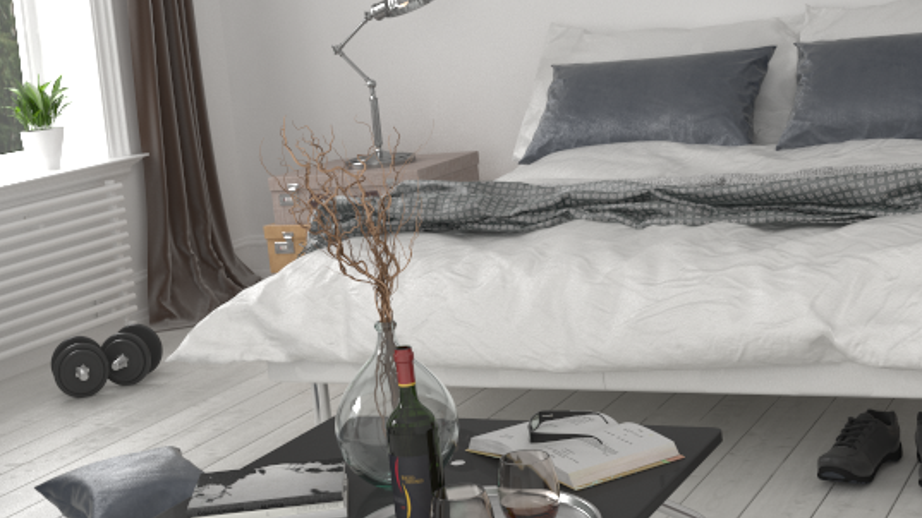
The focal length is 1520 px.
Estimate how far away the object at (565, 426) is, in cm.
268.9
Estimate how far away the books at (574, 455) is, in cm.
269.2
